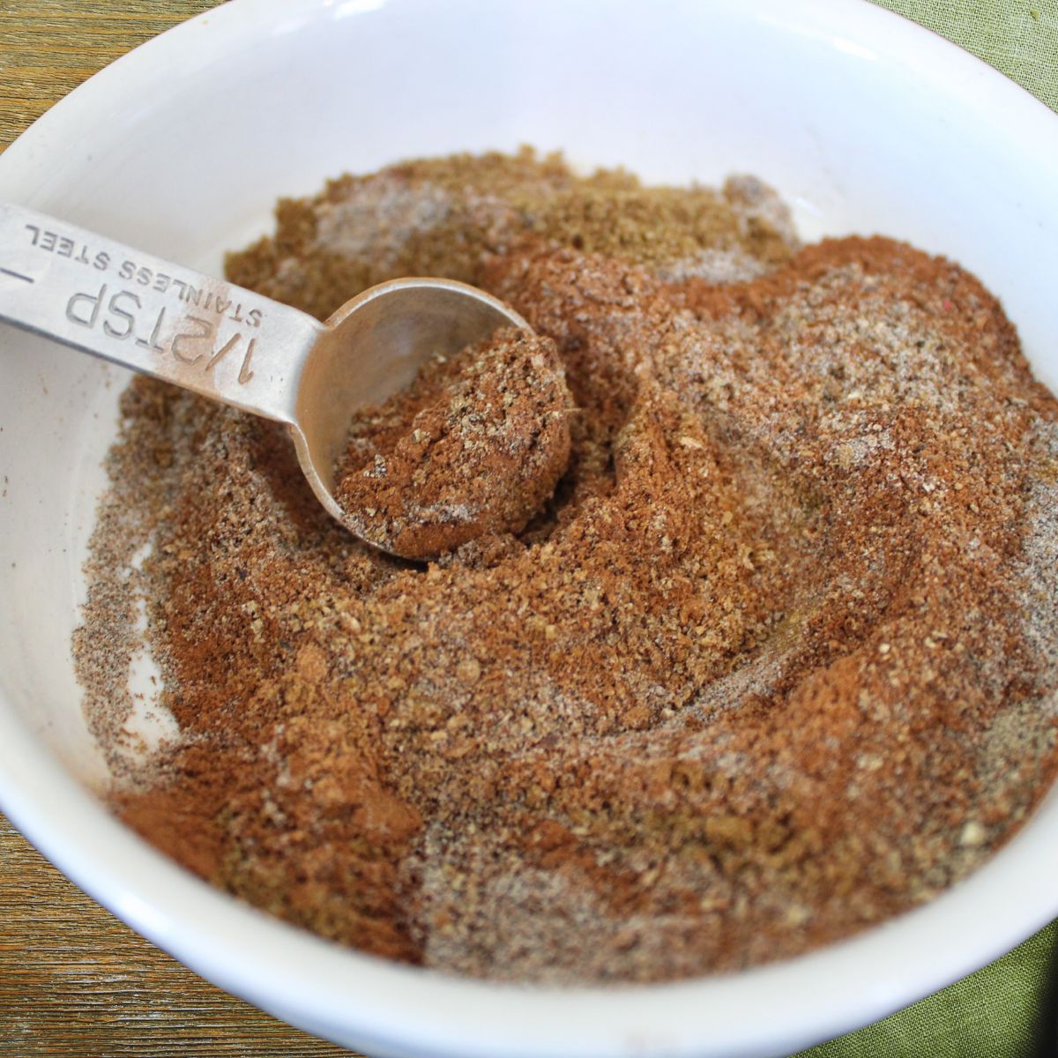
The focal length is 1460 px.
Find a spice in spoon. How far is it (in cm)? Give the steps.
Location: (460, 448)
Edges: (354, 530), (562, 367)
Size in pixels = sqrt((562 - 354)^2 + (530 - 367)^2) = 264 px
Physical size ≈ 2.2 cm
Distance from the camera = focal length * physical size / size in pixels = 1460 * 2.2 / 264 = 12.2 cm
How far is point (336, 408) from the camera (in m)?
0.126
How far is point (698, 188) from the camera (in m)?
0.147
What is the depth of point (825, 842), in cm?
9.8
